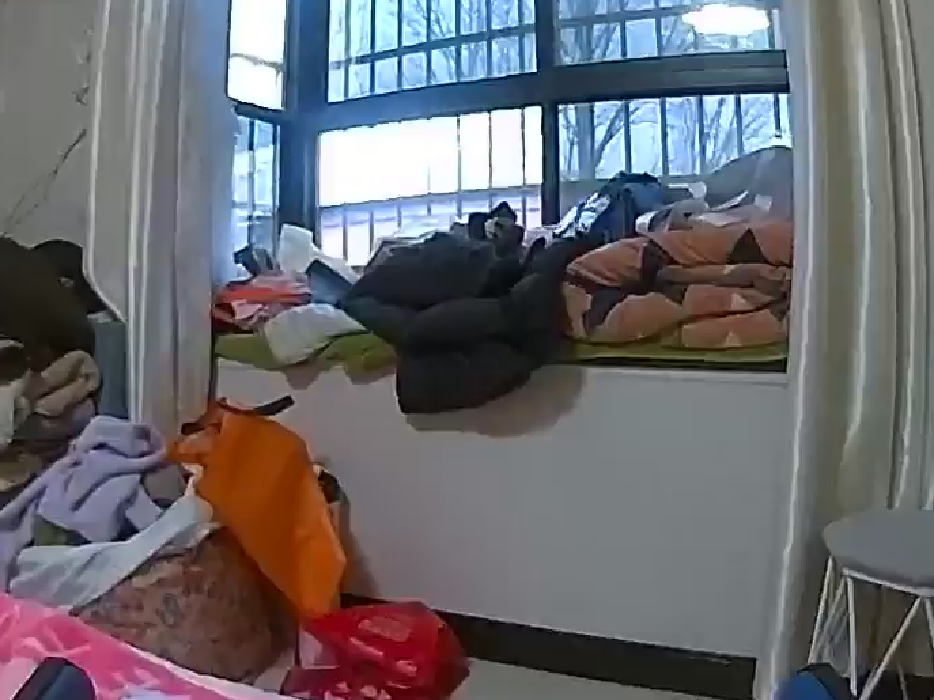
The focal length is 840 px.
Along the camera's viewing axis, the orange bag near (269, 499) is 163.1 centimeters out.
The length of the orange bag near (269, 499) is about 47.8 centimeters.
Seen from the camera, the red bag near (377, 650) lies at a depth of 157.1 centimeters.
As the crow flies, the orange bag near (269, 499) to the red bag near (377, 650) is 36.4 centimeters.
